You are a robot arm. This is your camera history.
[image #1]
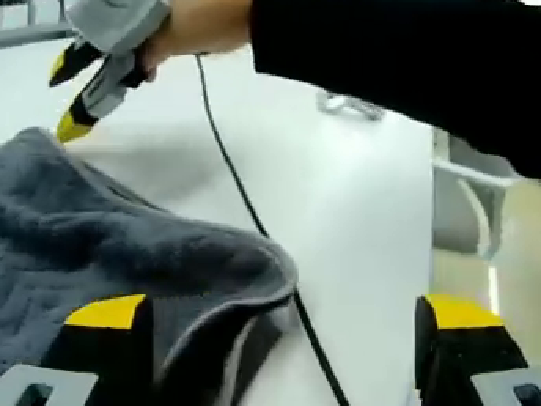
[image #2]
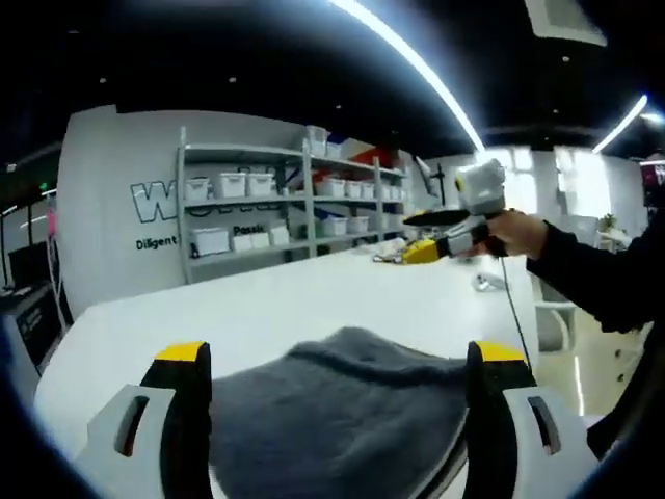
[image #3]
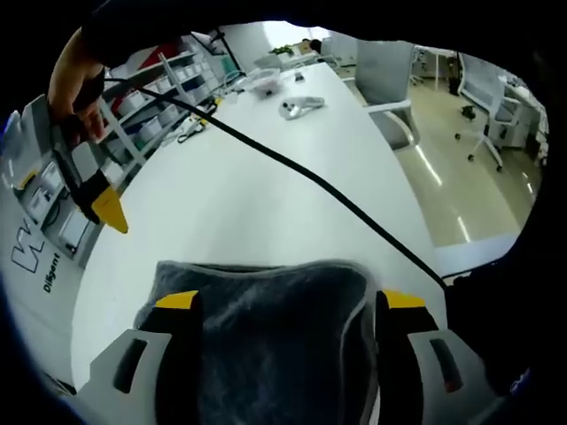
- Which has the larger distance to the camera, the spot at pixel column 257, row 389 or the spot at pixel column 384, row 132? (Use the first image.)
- The spot at pixel column 384, row 132.
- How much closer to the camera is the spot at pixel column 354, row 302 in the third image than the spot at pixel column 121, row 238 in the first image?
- 4.8 centimetres.
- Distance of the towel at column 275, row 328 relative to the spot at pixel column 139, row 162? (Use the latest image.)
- 253.0 centimetres.
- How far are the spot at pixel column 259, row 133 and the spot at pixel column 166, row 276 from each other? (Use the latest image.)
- 41.1 centimetres.
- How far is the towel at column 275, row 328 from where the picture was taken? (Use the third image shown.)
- 15.0 centimetres.
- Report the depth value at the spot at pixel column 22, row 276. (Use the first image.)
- 15.4 centimetres.
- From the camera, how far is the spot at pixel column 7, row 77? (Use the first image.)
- 47.0 centimetres.
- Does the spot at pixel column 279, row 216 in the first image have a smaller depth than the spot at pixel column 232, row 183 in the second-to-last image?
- Yes.
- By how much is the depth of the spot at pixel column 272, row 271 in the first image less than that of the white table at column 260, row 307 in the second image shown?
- 45.1 centimetres.
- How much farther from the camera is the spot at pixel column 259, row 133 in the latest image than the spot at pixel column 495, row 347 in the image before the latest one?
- 39.2 centimetres.
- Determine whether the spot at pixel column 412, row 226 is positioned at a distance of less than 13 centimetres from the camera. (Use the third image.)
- No.
